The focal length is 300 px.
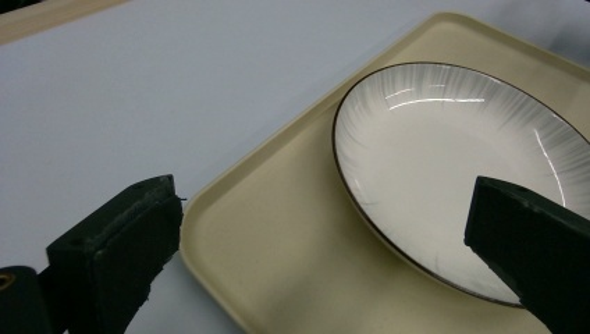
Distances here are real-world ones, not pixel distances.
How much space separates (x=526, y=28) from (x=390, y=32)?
0.581ft

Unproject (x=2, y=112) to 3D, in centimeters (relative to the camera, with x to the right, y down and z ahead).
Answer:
(-22.2, -4.2, 22.7)

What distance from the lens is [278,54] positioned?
0.296 m

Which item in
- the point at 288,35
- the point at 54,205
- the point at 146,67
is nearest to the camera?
the point at 54,205

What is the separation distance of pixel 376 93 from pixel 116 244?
0.733ft

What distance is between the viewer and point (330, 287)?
6.73 inches

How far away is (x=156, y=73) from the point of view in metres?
0.264

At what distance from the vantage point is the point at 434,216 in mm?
203

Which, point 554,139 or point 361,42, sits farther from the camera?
point 361,42

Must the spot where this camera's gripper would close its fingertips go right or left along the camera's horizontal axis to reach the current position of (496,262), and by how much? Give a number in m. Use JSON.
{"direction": "right", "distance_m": 0.045}

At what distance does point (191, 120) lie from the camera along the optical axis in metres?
0.238

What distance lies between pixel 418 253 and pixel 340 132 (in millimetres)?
95

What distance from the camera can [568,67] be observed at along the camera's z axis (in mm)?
309

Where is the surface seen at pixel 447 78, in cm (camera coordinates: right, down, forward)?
(13.1, -7.6, 25.9)

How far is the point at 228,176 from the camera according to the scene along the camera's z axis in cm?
19.7

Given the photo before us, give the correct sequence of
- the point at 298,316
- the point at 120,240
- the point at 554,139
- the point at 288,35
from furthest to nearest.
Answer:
the point at 288,35, the point at 554,139, the point at 298,316, the point at 120,240

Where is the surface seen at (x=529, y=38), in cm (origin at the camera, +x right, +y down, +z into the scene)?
(27.3, -15.0, 34.9)

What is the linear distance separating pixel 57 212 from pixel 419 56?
1.088 feet

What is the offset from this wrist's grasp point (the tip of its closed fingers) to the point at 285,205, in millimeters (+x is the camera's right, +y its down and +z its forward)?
(-16, 17, 85)

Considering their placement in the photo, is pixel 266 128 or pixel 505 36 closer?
pixel 266 128

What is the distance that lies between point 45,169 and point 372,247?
8.80 inches

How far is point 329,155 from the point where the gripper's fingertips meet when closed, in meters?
0.114

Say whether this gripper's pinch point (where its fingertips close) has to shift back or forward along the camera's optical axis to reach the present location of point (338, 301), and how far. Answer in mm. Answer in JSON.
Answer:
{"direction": "forward", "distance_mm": 54}

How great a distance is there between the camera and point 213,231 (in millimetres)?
184

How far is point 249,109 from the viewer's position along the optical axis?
0.250m

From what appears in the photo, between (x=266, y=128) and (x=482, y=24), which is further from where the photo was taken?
(x=482, y=24)

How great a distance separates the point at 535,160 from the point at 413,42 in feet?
0.540
